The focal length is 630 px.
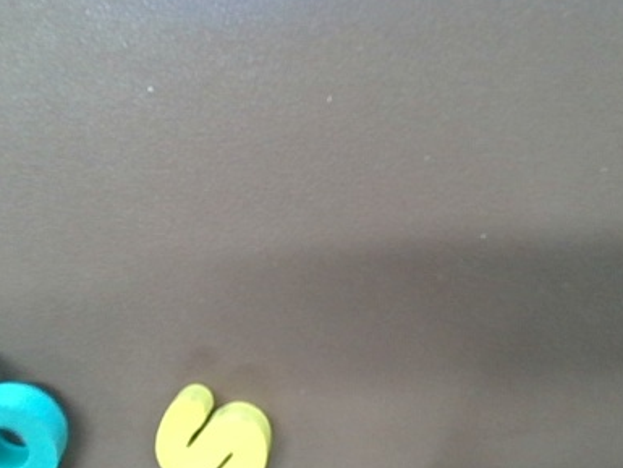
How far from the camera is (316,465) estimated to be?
138 millimetres

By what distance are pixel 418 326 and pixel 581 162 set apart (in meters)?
0.046

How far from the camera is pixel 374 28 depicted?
125mm

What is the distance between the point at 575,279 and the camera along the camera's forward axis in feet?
0.424

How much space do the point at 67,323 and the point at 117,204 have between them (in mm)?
30

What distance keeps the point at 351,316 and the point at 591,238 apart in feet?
0.166

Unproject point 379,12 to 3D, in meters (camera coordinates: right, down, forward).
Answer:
(0.013, -0.043, 0.125)

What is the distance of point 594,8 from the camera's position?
12.2 centimetres

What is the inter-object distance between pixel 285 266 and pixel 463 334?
40 mm

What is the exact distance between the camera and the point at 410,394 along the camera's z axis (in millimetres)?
135

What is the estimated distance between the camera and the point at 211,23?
0.416 ft

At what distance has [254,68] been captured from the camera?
12.7 cm

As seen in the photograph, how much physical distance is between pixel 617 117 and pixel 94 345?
0.119 meters

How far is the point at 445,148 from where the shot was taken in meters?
0.127

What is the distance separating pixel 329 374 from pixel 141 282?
46mm

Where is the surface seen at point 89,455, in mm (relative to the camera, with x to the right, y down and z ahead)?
(-52, 52, 142)

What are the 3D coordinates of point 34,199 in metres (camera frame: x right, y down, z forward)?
(-0.060, -0.007, 0.134)

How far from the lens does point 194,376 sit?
13.7 centimetres
